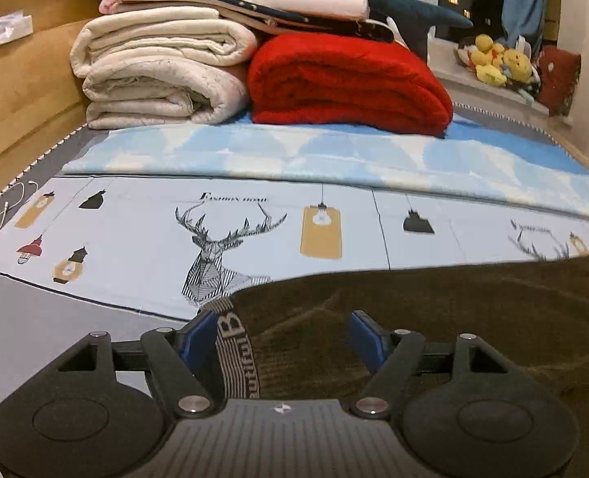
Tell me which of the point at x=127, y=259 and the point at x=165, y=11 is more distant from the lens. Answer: point at x=165, y=11
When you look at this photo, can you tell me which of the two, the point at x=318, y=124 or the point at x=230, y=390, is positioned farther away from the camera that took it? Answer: point at x=318, y=124
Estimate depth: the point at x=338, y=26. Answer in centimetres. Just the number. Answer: 67.5
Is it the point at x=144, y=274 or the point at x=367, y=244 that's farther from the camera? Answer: point at x=367, y=244
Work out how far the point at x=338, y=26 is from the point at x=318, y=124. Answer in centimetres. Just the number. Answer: 30.0
